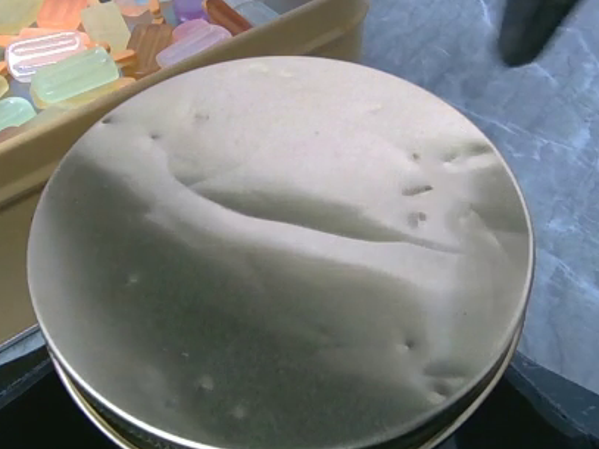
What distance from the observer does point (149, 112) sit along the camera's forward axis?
108 mm

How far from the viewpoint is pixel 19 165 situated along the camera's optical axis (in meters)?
0.12

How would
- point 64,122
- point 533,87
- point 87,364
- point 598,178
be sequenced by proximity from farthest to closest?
point 533,87, point 598,178, point 64,122, point 87,364

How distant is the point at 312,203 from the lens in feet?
0.31

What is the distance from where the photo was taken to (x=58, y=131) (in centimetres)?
12.0

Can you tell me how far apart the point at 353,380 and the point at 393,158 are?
4.1cm

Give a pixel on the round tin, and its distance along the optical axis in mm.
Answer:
(280,264), 87 mm

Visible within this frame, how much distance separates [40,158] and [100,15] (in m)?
0.12

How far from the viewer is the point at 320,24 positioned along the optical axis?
0.15 meters

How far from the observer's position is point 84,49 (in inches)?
8.30

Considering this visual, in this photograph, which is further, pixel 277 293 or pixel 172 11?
pixel 172 11

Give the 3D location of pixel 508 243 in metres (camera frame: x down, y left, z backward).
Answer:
(0.003, -0.033, -0.089)

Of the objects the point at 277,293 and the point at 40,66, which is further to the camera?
the point at 40,66

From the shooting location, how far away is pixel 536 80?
8.51 inches

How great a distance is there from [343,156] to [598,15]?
0.20 meters

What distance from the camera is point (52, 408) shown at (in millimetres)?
96

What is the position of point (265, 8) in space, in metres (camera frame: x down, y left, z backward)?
(-0.079, 0.012, -0.217)

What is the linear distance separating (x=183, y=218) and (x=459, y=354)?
47 mm
